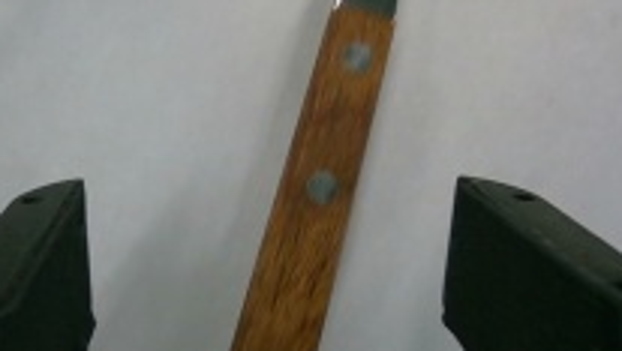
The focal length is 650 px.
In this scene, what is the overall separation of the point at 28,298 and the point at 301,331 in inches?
2.52

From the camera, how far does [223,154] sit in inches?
5.29

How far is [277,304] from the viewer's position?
0.122m

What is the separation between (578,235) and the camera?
85 millimetres

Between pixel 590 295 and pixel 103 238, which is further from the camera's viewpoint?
pixel 103 238

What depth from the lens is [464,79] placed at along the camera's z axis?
0.147 metres

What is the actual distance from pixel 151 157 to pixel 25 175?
0.026m

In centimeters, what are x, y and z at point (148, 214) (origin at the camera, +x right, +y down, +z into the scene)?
(-3.3, 0.8, 12.9)

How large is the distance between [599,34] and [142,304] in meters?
0.116

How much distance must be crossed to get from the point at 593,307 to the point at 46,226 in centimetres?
6.3

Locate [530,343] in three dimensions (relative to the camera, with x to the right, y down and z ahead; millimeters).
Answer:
(26, 21, 85)

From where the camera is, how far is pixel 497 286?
3.59 inches

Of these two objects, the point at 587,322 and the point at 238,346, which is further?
the point at 238,346

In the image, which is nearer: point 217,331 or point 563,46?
point 217,331

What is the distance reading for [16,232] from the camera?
0.250 feet

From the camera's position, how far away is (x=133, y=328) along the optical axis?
0.124 metres

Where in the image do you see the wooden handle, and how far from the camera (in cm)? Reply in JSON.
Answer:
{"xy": [301, 271], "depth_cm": 12.4}

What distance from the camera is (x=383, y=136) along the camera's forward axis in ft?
0.464
